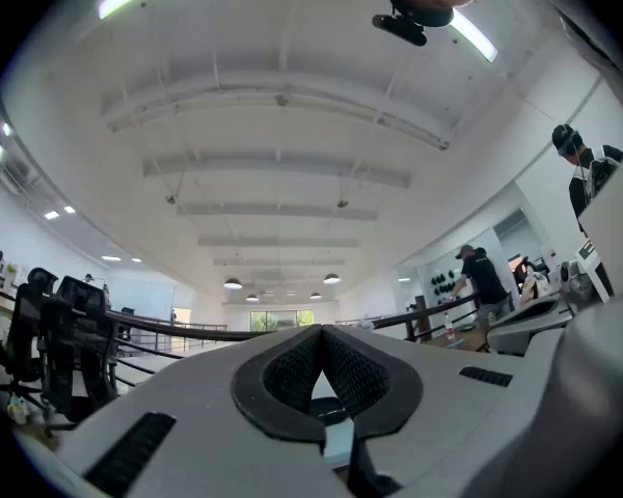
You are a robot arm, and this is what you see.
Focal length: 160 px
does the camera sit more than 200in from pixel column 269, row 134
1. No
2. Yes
1
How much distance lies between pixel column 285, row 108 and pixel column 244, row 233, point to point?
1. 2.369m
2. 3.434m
2
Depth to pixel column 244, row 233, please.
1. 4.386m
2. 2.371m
1
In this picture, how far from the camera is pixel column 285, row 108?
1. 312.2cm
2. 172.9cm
2
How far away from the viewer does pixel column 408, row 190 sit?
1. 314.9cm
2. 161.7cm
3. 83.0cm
1
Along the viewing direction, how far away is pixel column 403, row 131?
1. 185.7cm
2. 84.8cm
1
